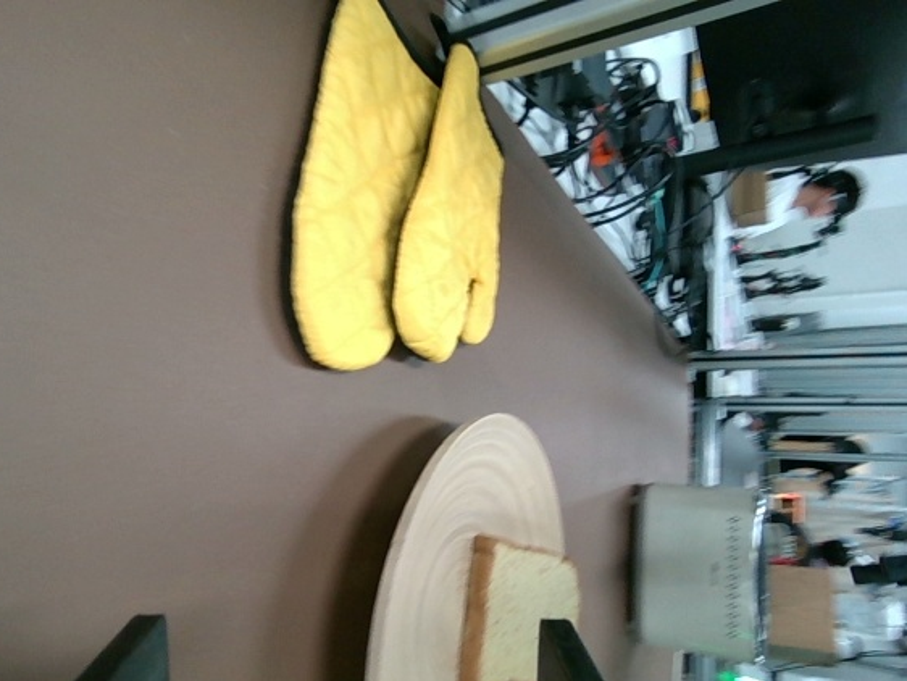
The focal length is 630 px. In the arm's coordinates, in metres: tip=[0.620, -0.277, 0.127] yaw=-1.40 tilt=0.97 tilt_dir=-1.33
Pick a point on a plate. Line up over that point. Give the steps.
Plate: pixel (423, 646)
Spot straight below the gripper: (85, 555)
Error right in the picture ≈ 0.211 m
Error up in the picture ≈ -0.111 m
Picture right, in the arm's axes = (cos(yaw), sin(yaw)) = (cos(-1.40), sin(-1.40)) = (0.170, -0.985)
Picture up, in the arm's axes = (-sin(yaw), cos(yaw)) = (0.985, 0.170)
Move = error right · picture right + error up · picture up = 0.211 · (0.170, -0.985) + (-0.111) · (0.985, 0.170) = (-0.073, -0.227) m
Goal = tip + move = (0.620, -0.277) + (-0.073, -0.227) = (0.547, -0.504) m
Distance to move = √((-0.073)² + (-0.227)²) = 0.238 m
Lined up already (within 0.02 m)? 0.238 ≥ 0.02, so no
